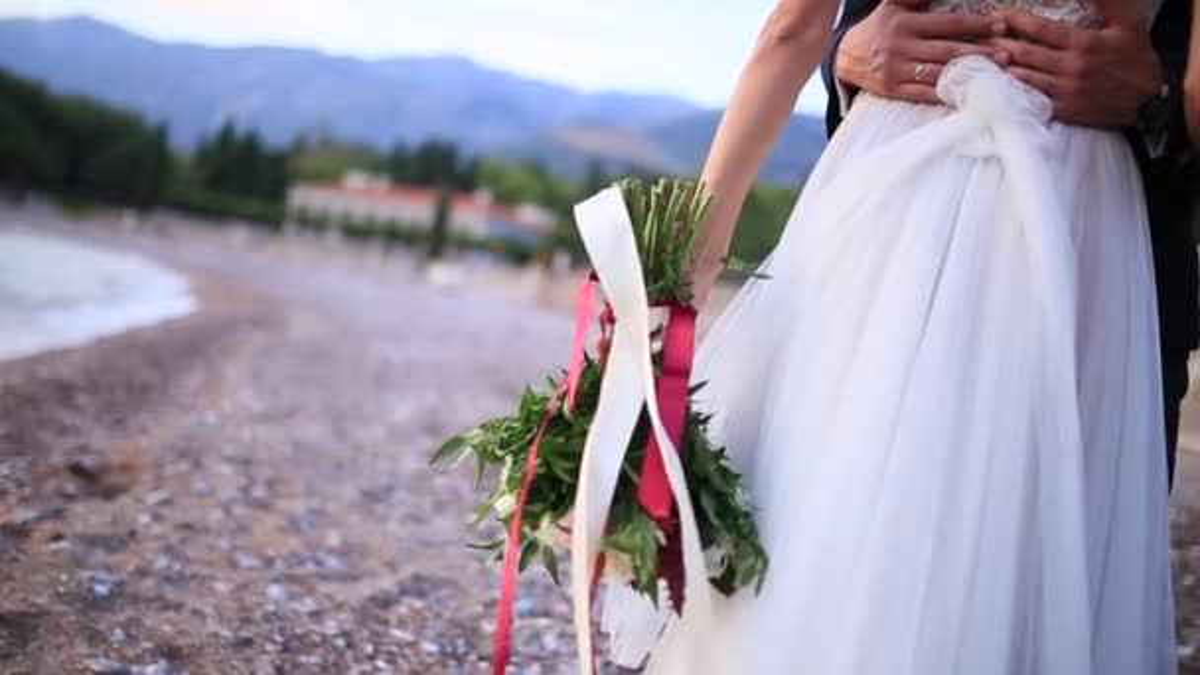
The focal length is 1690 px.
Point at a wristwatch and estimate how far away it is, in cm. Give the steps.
Position in the image: (1159, 119)
Edge pixels: (1149, 154), (1169, 79)
Size in the image = √((1169 - 1149)² + (154 - 79)²) = 78 px
Physical size ≈ 7.3 cm
Depth = focal length × physical size / size in the image = 1690 × 7.3 / 78 = 158.2 cm
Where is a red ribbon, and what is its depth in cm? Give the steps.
Position in the image: (674, 427)
Edge pixels: (674, 604), (677, 304)
Size in the image = √((677 - 674)² + (604 - 304)²) = 300 px
Physical size ≈ 27.3 cm
Depth = focal length × physical size / size in the image = 1690 × 27.3 / 300 = 153.8 cm
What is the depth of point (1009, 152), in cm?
156.4
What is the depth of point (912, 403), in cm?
150.6
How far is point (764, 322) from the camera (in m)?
1.664
